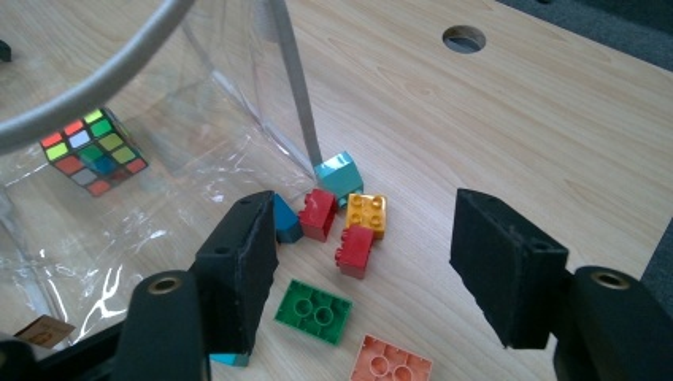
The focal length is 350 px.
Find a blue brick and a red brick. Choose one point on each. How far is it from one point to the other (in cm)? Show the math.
Blue brick: at (288, 219), depth ≈ 26.7 cm
Red brick: at (354, 248), depth ≈ 25.3 cm
Difference across the image ≈ 5.4 cm
Depth difference = 26.7 - 25.3 = 1.4 cm
Distance = √(difference across the image² + depth difference²) = √(5.4² + 1.4²) = 5.6 cm
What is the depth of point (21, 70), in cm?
41.5
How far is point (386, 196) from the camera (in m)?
0.307
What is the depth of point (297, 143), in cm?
30.3
